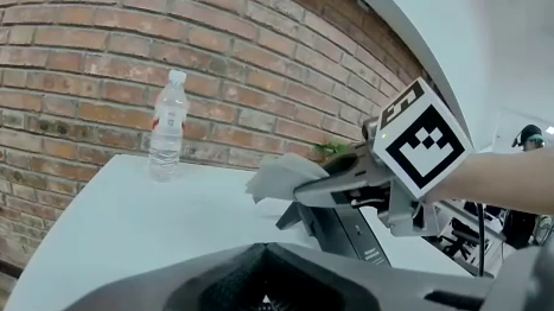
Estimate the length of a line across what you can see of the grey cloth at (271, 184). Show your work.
True size ≈ 9.7 cm
Edge pixels: (253, 198), (305, 159)
Size in the image = √((305 - 253)² + (198 - 159)²) = 65 px
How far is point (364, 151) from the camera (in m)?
0.20
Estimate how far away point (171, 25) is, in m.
0.35
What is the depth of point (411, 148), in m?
0.12
